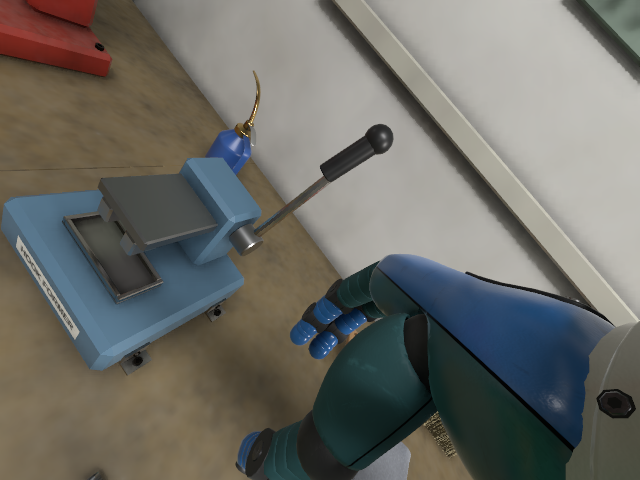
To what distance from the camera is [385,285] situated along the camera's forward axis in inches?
4.40

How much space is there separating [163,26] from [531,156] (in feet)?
3.208

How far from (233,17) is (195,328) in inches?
28.71

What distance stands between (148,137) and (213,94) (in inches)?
12.03

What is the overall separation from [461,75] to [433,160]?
15.1 centimetres

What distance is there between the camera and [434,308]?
79 millimetres

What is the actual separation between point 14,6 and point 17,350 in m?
0.539

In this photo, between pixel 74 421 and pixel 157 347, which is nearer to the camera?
pixel 74 421

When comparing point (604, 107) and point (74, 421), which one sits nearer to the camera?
point (74, 421)

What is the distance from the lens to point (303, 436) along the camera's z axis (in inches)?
3.57

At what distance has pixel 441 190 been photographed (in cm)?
57.2

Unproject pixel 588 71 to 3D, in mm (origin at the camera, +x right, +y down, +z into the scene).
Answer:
(414, -260, 435)

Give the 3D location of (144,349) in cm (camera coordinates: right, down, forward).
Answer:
(-20.9, 13.1, 33.6)

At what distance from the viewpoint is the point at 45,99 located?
44.4 centimetres

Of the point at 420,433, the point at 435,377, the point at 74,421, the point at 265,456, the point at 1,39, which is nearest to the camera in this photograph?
the point at 435,377

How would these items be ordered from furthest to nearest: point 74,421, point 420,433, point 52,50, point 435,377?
point 420,433 > point 52,50 > point 74,421 > point 435,377

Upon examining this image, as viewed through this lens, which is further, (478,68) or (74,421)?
(478,68)

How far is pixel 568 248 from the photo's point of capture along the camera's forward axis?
479mm

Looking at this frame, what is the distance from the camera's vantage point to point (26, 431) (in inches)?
9.73

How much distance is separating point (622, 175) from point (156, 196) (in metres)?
0.670

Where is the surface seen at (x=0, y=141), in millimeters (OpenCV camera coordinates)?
(-415, -128, 366)

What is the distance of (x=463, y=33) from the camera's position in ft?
1.618

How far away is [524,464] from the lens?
0.155 ft
